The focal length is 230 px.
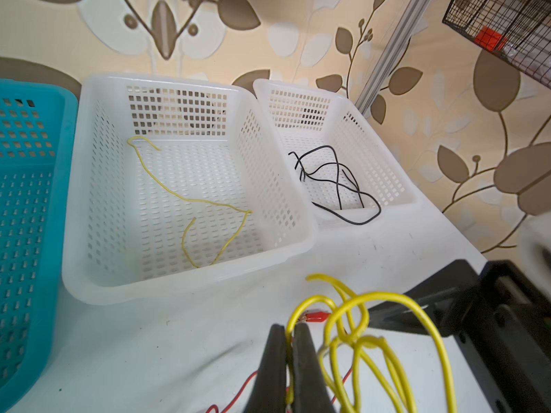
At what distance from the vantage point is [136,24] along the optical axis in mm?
350

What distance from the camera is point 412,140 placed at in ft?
2.201

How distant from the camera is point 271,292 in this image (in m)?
0.348

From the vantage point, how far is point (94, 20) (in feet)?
1.070

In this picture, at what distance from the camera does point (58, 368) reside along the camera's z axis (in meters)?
0.248

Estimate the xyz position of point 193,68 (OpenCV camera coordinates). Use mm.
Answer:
(-148, -237, 432)

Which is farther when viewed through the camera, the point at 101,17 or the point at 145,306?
the point at 101,17

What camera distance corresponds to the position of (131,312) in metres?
0.290

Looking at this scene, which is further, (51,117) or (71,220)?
(51,117)

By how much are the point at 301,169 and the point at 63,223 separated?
398 mm

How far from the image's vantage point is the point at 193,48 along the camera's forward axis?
1.339 feet

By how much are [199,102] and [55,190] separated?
27.4 centimetres

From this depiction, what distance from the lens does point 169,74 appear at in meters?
0.420

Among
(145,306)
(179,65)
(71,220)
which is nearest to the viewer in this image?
(71,220)

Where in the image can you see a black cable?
(339, 179)

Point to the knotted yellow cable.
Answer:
(355, 337)

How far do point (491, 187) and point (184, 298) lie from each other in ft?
2.357

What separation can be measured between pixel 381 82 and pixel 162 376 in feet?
2.714

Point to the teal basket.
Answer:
(13, 88)

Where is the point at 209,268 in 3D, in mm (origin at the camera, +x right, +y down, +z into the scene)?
(-66, 58, 238)
